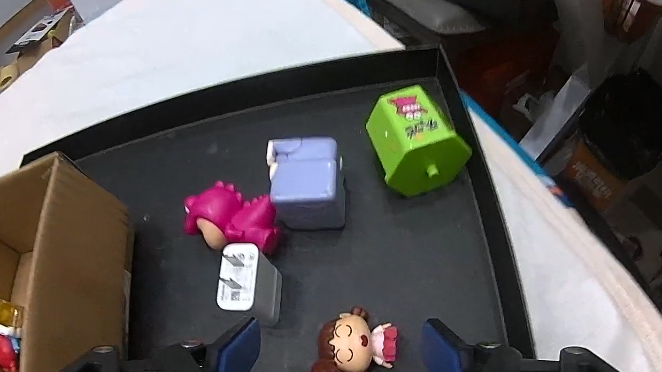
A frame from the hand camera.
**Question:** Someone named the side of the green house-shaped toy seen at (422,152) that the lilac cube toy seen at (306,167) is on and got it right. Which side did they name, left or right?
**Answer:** left

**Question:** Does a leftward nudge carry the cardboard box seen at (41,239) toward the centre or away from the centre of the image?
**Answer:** away from the centre

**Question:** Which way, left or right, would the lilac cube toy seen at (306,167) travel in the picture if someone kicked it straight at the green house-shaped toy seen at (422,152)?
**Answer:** right

